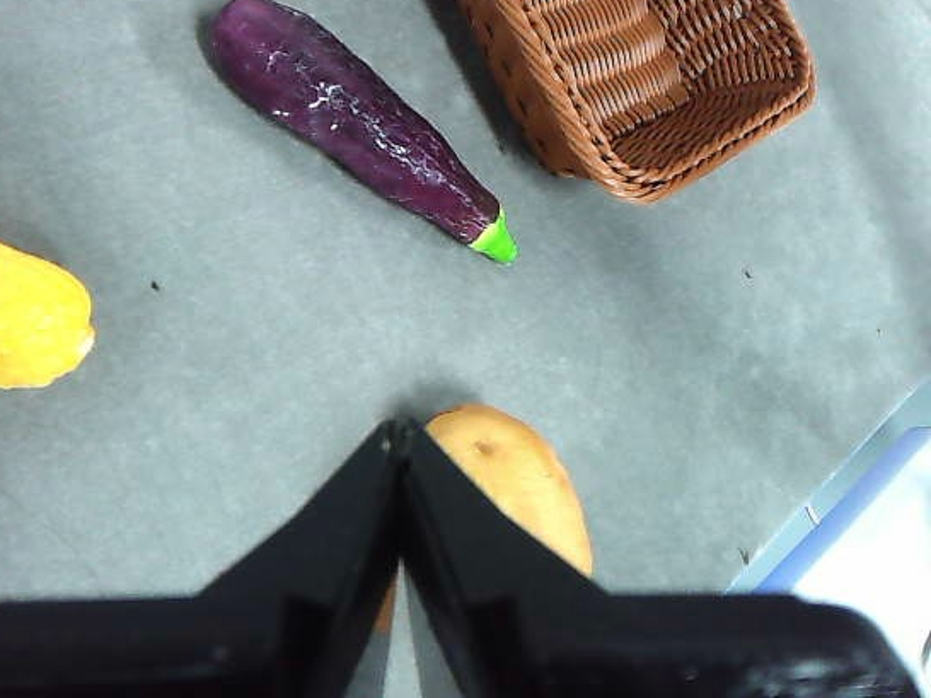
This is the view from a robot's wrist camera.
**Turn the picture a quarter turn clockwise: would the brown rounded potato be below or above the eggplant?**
below

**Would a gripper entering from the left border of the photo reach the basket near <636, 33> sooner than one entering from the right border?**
no

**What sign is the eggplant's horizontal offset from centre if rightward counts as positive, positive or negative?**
negative

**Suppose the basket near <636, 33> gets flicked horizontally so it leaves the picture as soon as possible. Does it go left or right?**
right

